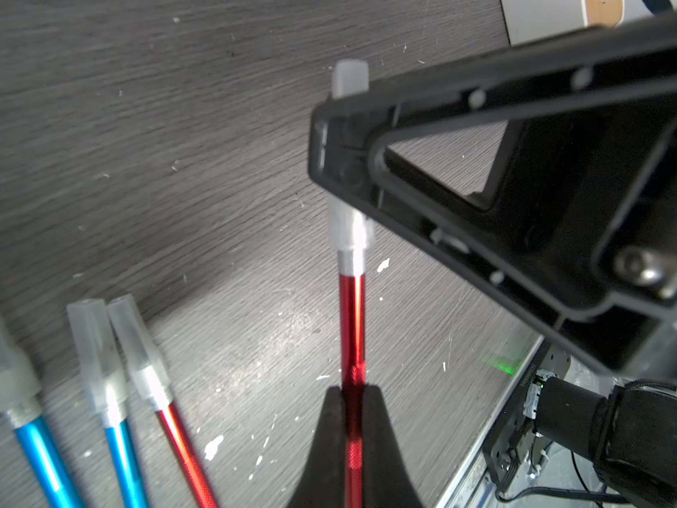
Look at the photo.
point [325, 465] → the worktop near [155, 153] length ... 127mm
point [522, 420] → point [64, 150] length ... 431mm
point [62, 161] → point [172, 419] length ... 110mm
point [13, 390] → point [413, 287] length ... 208mm
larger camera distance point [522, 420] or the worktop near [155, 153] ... point [522, 420]
